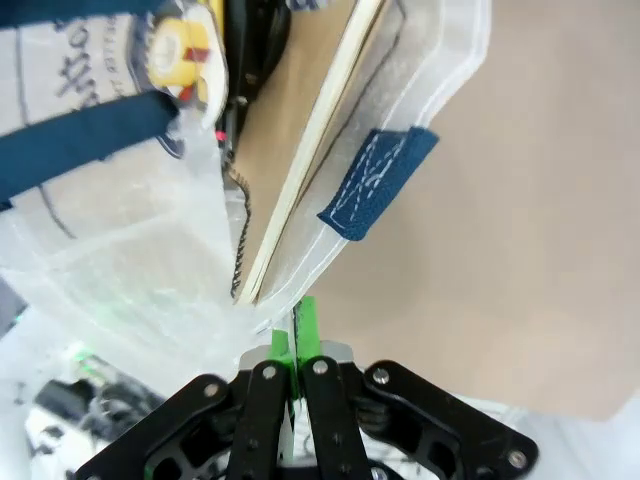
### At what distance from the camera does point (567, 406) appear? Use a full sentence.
The estimated depth of point (567, 406) from the camera is 43 centimetres.

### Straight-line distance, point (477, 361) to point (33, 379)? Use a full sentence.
Point (477, 361) and point (33, 379) sit about 69 centimetres from each other.

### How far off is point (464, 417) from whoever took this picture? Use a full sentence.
Point (464, 417) is at a depth of 8 centimetres.

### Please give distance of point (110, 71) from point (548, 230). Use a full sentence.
Point (110, 71) and point (548, 230) are 42 centimetres apart.

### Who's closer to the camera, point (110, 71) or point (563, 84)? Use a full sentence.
When point (110, 71) and point (563, 84) are compared by distance to the camera, the closer is point (110, 71).

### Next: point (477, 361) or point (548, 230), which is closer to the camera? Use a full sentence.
From the camera's viewpoint, the closer of point (477, 361) and point (548, 230) is point (548, 230).

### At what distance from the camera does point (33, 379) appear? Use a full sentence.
The image puts point (33, 379) at a depth of 45 centimetres.

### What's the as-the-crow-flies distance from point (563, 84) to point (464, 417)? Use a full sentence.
A straight line from point (563, 84) to point (464, 417) would be 35 centimetres long.

